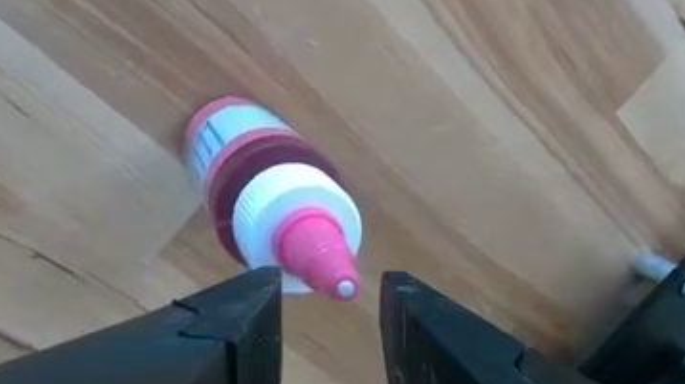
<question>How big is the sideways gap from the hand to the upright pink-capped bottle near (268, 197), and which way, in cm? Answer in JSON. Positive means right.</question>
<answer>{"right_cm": -1.3}</answer>
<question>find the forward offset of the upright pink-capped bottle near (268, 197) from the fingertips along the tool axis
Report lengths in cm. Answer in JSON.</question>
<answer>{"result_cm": 2.7}</answer>
